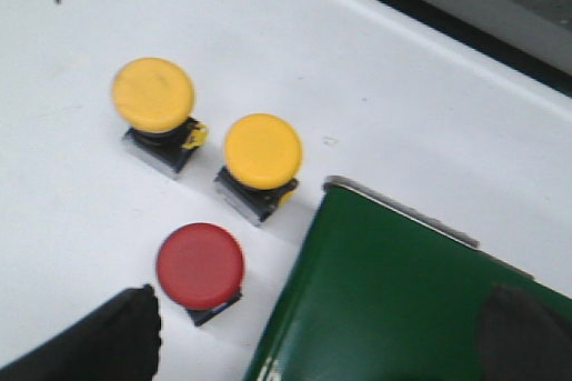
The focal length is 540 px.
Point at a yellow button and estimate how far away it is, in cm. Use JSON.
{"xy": [151, 91], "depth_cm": 25.7}
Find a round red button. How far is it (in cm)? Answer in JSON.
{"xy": [201, 261], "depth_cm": 23.8}
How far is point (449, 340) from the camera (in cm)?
25.6
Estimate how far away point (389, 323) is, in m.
0.253
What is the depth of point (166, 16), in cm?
35.3
